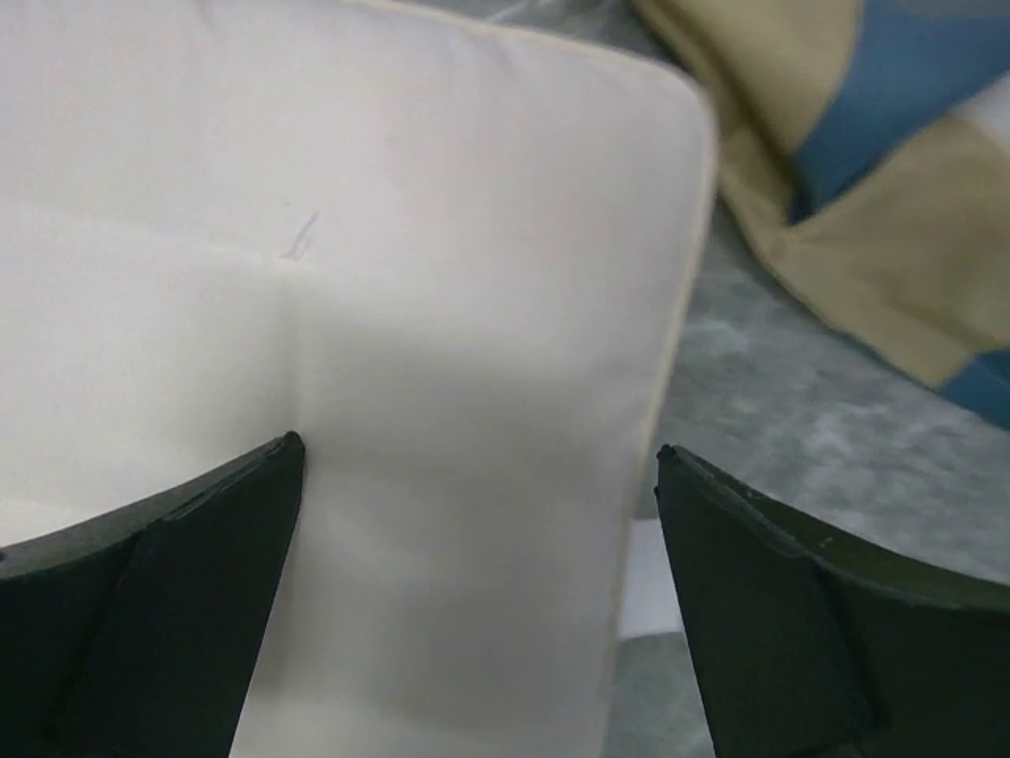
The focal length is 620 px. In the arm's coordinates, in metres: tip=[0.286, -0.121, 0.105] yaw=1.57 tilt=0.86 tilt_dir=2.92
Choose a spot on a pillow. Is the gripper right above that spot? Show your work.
Pillow: at (396, 316)
Going straight down, the gripper lands at: (467, 448)
Gap right in the picture ≈ -0.019 m
Gap up in the picture ≈ 0.034 m
Picture right, in the arm's axes = (cos(yaw), sin(yaw)) = (cos(1.57), sin(1.57)) = (0.001, 1.000)
Picture up, in the arm's axes = (-sin(yaw), cos(yaw)) = (-1.000, 0.001)
Move = gap right × picture right + gap up × picture up = -0.019 × (0.001, 1.000) + 0.034 × (-1.000, 0.001) = (-0.034, -0.019) m
New position = tip + move = (0.286, -0.121) + (-0.034, -0.019) = (0.252, -0.140) m
Distance to move = √((-0.034)² + (-0.019)²) = 0.039 m
Lined up (within 0.02 m)? 0.039 ≥ 0.02, so no
